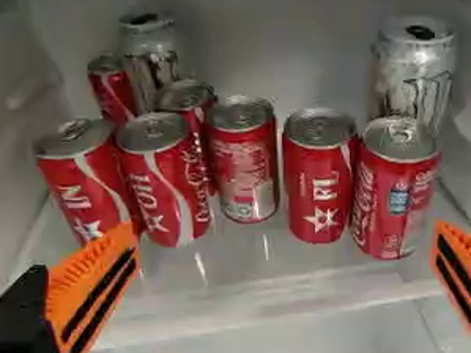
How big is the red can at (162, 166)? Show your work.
Physical span ~ 11.0 cm
Opposite edges: (142, 116), (193, 240)
Span in pixels = sqrt((193 - 142)**2 + (240 - 116)**2) = 134 px
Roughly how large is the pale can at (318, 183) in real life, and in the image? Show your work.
Physical span ~ 10.9 cm
Opposite edges: (318, 107), (318, 243)
Span in pixels = 243 - 107 = 136 px
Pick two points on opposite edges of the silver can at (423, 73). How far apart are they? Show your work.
Physical span ~ 5.7 cm
Opposite edges: (373, 63), (451, 79)
Span in pixels = sqrt((451 - 373)**2 + (79 - 63)**2) = 80 px
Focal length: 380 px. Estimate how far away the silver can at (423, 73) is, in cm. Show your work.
Distance = focal length * physical span / span in pixels = 380 * 5.7 / 80 = 27.1 cm
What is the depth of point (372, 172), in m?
0.258
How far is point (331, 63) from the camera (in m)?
0.465
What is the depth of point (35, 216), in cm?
34.7
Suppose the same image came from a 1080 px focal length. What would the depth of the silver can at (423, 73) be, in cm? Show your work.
Distance = focal length * physical span / span in pixels = 1080 * 5.7 / 80 = 77.0 cm
